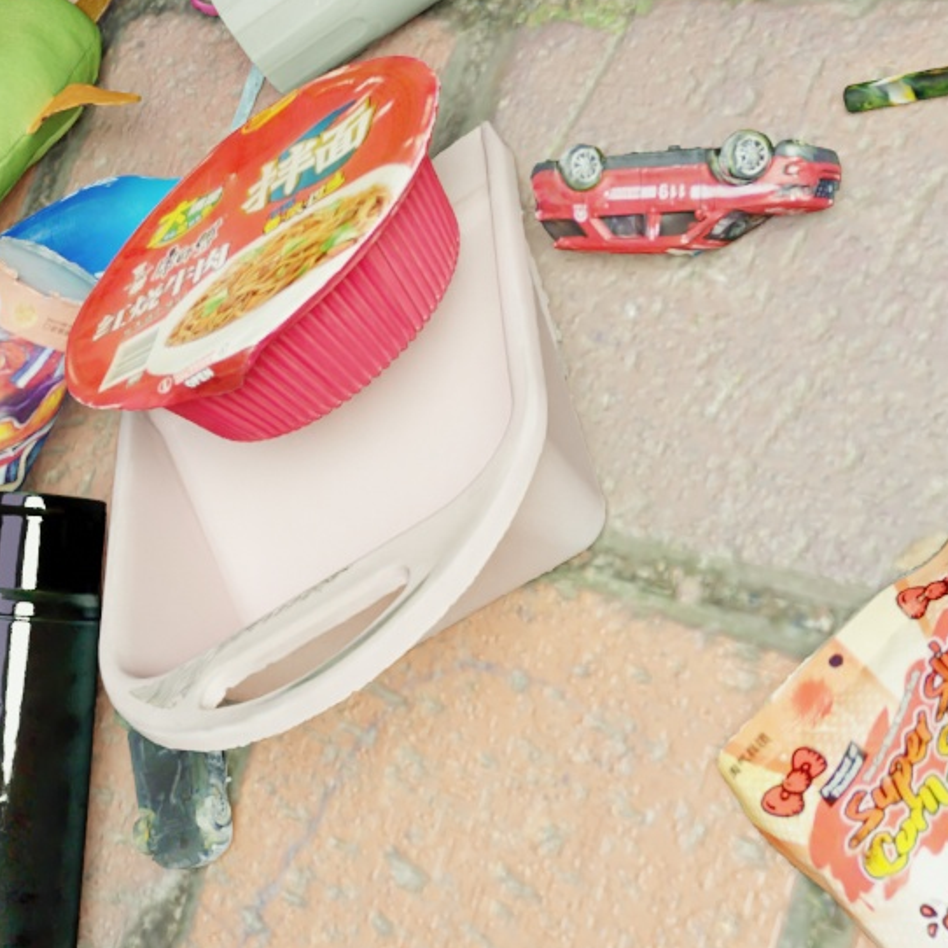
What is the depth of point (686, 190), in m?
0.600
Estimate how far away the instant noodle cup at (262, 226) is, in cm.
65.0
